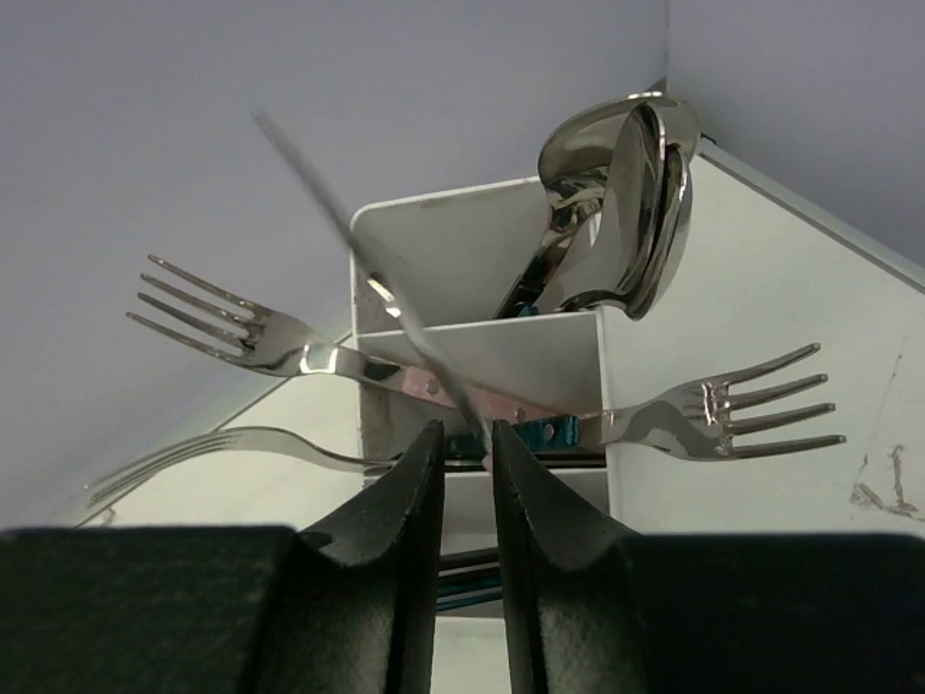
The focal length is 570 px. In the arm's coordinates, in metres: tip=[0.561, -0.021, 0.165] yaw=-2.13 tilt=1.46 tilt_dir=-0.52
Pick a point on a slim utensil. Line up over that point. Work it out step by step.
Slim utensil: pixel (379, 288)
Where the gripper would land: (564, 559)
Gap right in the image ≈ -0.052 m
Gap up in the image ≈ 0.089 m
Image right, in the arm's axes = (cos(yaw), sin(yaw)) = (cos(-2.13), sin(-2.13)) = (-0.531, -0.848)
Image up, in the arm's axes = (-sin(yaw), cos(yaw)) = (0.848, -0.531)
Move = gap right × image right + gap up × image up = -0.052 × (-0.531, -0.848) + 0.089 × (0.848, -0.531) = (0.103, -0.003) m
Target = tip + move = (0.561, -0.021) + (0.103, -0.003) = (0.664, -0.024) m
Distance to move = √(0.103² + (-0.003)²) = 0.103 m
Lined up to begin with (within 0.02 m)? 0.103 ≥ 0.02, so no
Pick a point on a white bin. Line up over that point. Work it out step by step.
White bin: pixel (477, 347)
Where the gripper would land: (564, 559)
Gap right in the image ≈ -0.012 m
Gap up in the image ≈ 0.056 m
Image right, in the arm's axes = (cos(yaw), sin(yaw)) = (cos(-2.13), sin(-2.13)) = (-0.531, -0.848)
Image up, in the arm's axes = (-sin(yaw), cos(yaw)) = (0.848, -0.531)
Move = gap right × image right + gap up × image up = -0.012 × (-0.531, -0.848) + 0.056 × (0.848, -0.531) = (0.054, -0.020) m
Target = tip + move = (0.561, -0.021) + (0.054, -0.020) = (0.615, -0.041) m
Distance to move = √(0.054² + (-0.020)²) = 0.058 m
Lined up to begin with (within 0.02 m)? 0.058 ≥ 0.02, so no
